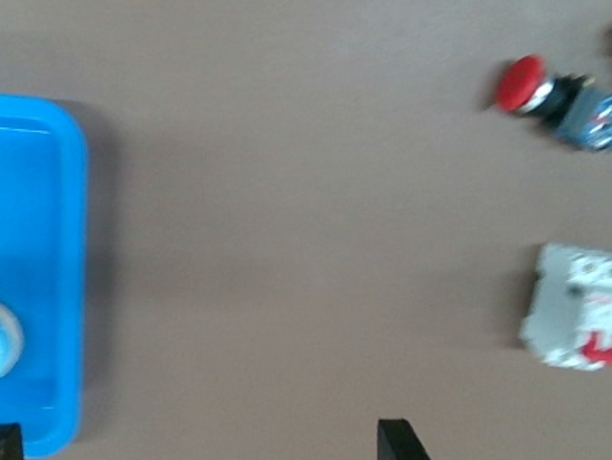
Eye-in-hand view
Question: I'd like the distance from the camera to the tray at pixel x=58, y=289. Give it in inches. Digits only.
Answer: 16.8

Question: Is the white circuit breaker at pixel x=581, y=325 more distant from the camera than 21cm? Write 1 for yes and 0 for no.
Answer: 1

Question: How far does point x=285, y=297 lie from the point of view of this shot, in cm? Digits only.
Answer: 44.6

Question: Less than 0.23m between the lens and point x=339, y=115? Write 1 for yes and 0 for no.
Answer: 0

